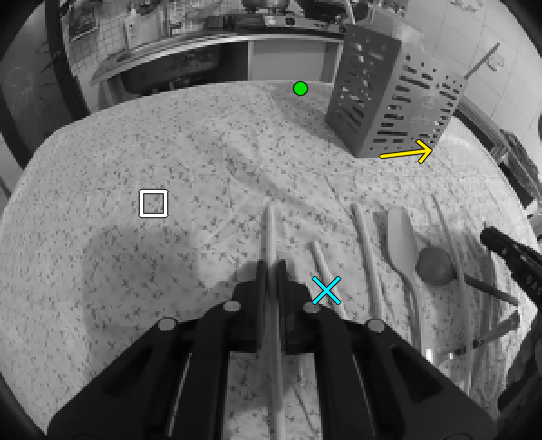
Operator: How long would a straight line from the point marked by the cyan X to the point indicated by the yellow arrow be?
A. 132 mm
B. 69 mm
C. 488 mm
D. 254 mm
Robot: D
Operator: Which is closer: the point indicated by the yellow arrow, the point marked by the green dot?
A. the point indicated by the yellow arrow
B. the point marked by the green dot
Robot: A
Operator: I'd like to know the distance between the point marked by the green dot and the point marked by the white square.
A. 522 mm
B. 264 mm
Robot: B
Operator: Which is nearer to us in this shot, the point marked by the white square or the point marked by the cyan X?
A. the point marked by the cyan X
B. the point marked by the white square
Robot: A
